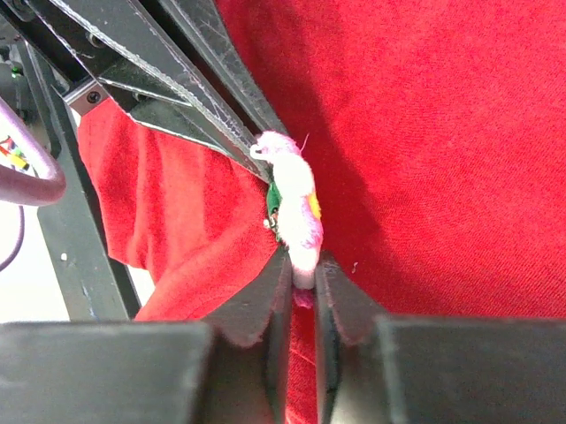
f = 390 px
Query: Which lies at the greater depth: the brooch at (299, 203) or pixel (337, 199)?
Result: That's pixel (337, 199).
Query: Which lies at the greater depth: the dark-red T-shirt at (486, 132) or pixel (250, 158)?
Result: That's pixel (250, 158).
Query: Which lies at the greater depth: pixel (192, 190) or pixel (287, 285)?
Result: That's pixel (192, 190).
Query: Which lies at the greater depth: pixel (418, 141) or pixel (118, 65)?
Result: That's pixel (118, 65).
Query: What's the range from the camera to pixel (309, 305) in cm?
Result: Around 12.9 cm.
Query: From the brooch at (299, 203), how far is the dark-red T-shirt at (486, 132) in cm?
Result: Just about 6.3 cm.
